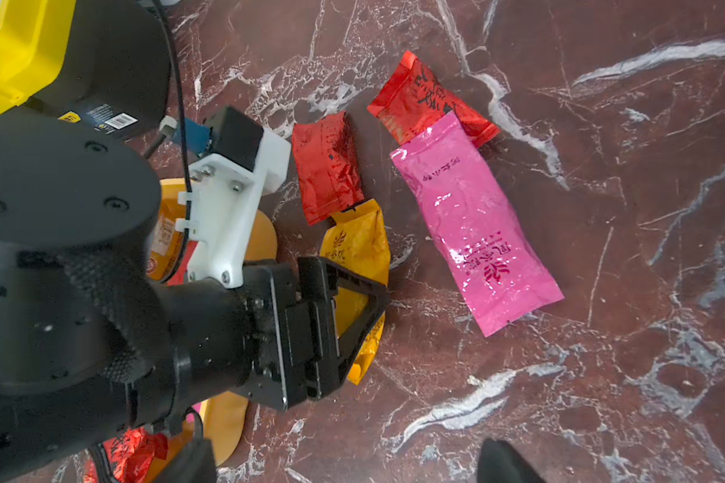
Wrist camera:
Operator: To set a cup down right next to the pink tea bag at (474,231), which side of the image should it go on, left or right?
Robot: right
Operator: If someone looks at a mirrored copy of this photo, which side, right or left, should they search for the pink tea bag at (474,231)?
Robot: left
